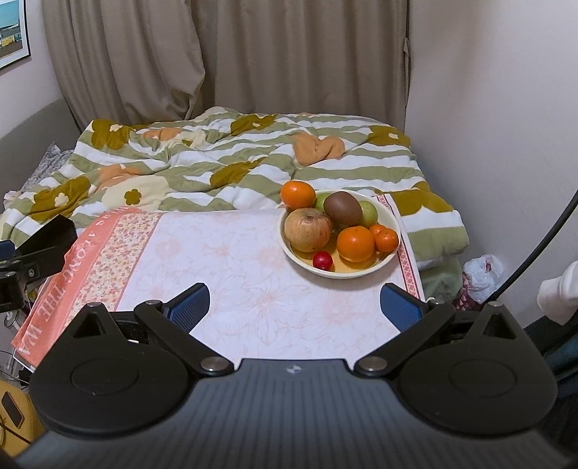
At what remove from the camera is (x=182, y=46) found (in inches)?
42.54

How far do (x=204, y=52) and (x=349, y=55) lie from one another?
778mm

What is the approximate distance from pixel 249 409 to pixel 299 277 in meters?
0.356

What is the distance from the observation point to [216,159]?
41.05 inches

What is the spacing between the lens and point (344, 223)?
39.6cm

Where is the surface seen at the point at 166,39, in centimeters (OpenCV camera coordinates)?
(-64.8, -94.1, 103.9)

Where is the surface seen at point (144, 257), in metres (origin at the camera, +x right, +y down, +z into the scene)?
(-0.264, 0.064, 0.429)

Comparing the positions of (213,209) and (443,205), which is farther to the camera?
(213,209)

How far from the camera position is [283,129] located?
3.857 feet

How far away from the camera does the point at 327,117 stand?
1.313 metres

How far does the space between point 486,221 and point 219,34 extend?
145.8 cm

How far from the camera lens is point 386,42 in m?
1.140

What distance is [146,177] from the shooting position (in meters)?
0.887

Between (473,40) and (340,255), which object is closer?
(340,255)

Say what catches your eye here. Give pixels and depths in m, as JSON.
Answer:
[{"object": "white wall", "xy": [487, 126], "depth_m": 0.651}, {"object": "cream bowl", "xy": [352, 275], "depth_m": 0.353}, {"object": "kiwi", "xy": [342, 208], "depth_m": 0.394}, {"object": "striped flowered duvet", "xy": [216, 158], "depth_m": 1.043}, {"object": "small red fruit", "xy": [323, 260], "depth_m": 0.381}, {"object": "plastic bag", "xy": [482, 272], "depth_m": 0.664}]

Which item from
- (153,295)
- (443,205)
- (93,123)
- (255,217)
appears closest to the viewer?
(153,295)

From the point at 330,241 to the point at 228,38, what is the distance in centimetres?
127.9

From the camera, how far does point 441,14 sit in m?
0.707
